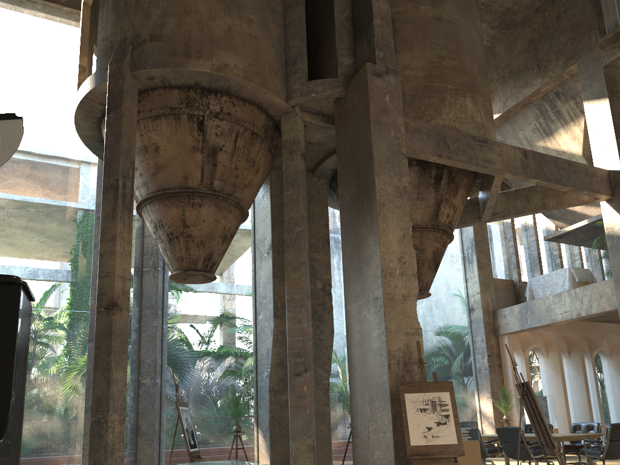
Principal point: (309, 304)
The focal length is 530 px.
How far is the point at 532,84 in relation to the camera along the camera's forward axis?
46.0ft

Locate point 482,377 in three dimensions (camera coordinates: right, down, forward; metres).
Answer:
(4.86, 2.06, 14.97)

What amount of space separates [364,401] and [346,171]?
3667mm

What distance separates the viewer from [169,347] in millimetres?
40850

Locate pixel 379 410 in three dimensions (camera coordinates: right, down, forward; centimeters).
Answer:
(96, 146, 729)

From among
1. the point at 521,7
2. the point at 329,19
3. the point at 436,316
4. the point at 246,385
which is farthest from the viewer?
the point at 436,316

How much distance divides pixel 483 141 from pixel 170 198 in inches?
237

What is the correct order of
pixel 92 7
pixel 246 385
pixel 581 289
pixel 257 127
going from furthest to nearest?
pixel 246 385, pixel 581 289, pixel 92 7, pixel 257 127

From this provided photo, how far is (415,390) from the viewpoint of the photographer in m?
6.85

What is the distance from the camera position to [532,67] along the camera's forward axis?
553 inches

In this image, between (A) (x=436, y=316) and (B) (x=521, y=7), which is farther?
(A) (x=436, y=316)

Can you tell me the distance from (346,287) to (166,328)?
106 feet

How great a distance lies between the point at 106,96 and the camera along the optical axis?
8577mm

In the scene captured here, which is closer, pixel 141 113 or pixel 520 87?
pixel 141 113

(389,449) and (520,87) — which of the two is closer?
(389,449)

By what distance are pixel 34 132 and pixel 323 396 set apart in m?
20.6

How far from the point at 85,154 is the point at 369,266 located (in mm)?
21483

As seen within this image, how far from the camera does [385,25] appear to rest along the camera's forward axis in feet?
28.1

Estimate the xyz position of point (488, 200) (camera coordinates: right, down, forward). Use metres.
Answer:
(3.91, -2.28, 11.63)

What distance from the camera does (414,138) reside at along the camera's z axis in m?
9.51

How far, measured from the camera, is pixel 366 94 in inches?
322

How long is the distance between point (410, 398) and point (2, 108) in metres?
24.4

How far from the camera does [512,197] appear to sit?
12.7m
